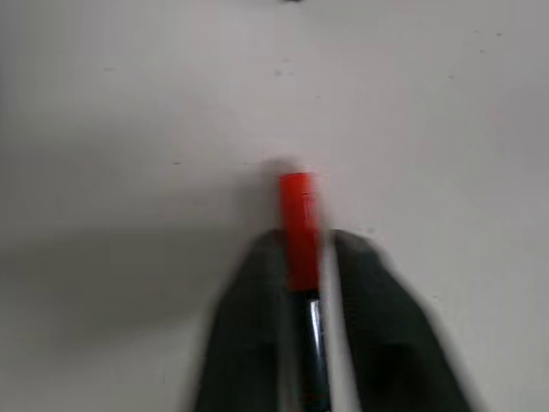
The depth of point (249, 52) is 0.10 m.
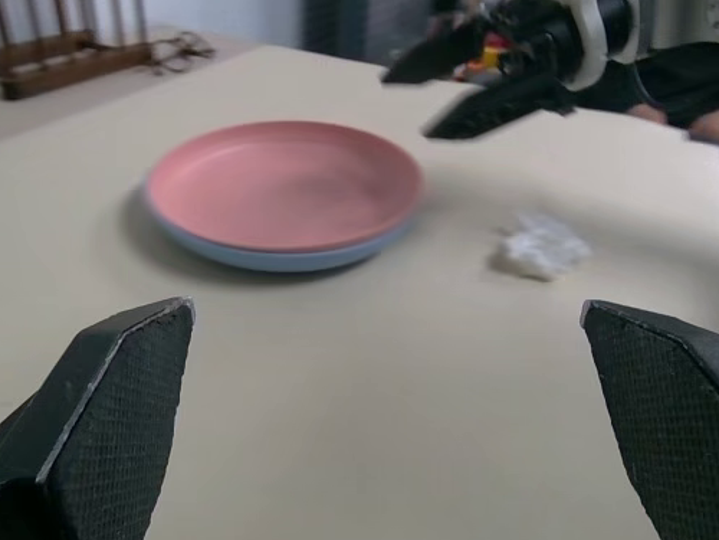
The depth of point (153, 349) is 0.08 m.
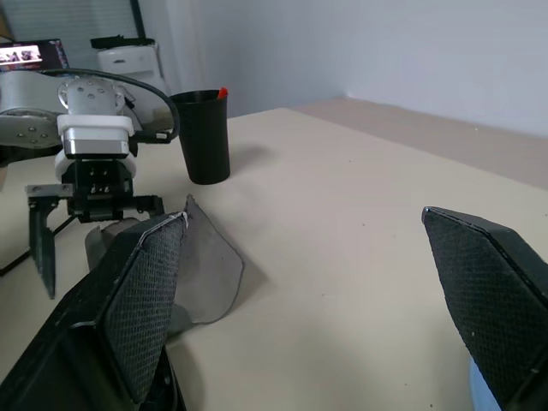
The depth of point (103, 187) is 0.29 m.
